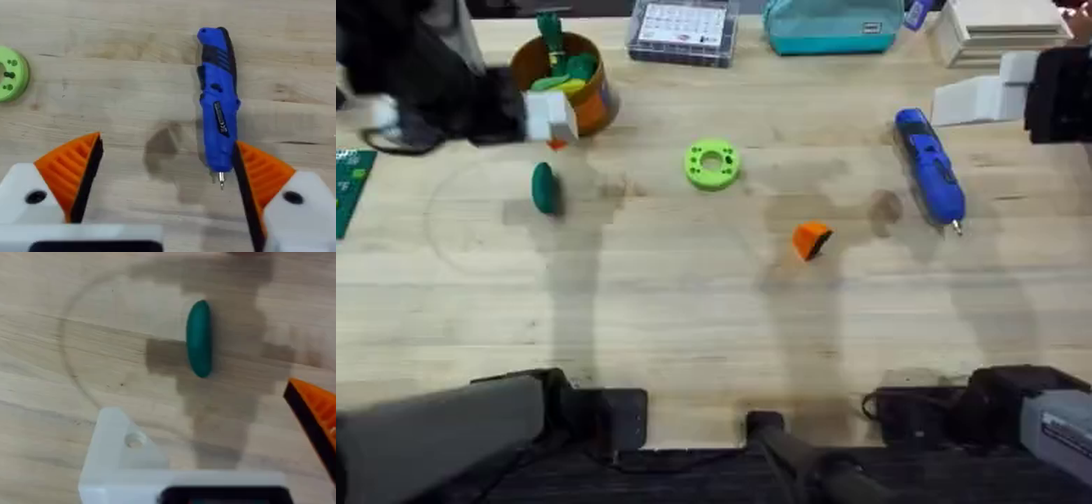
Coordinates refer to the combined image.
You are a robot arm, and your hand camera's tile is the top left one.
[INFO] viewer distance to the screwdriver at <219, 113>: 361 millimetres.
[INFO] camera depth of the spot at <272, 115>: 400 millimetres.
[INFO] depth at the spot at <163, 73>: 410 millimetres.
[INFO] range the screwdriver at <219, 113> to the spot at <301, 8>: 211 millimetres.
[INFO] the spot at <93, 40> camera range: 418 millimetres.
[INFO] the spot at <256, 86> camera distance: 402 millimetres.
